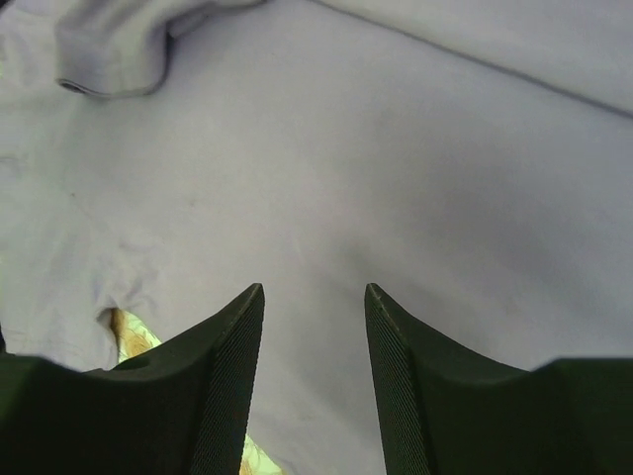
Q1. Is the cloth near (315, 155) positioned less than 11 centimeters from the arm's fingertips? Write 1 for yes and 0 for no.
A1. 1

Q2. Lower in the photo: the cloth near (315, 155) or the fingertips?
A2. the fingertips

